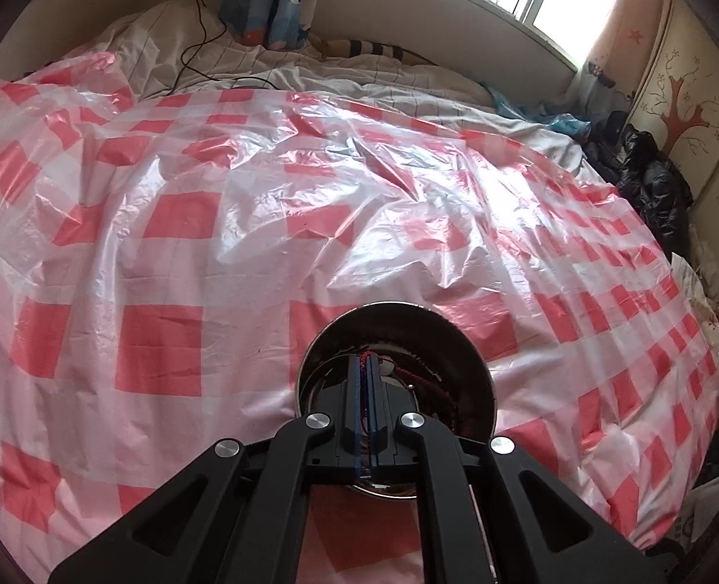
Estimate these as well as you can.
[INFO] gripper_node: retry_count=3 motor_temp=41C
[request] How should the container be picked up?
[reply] Grip it gently by the rim and keep it upright so nothing inside spills out.
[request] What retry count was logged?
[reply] The logged retry count was 3.
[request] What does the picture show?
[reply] A black gripper reaches into a round metal container on a shiny checked plastic sheet.
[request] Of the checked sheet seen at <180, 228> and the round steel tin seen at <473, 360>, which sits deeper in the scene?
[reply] The more distant is the checked sheet.
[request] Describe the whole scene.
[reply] A glossy red and white checked plastic sheet covers most of the view, with a round metal container on it and a black gripper reaching in from the bottom. Behind it are rumpled pale bedding and a dark cable. At the upper right there is a bright window, a curtain and a dark shiny bundle near a wall with a tree design.
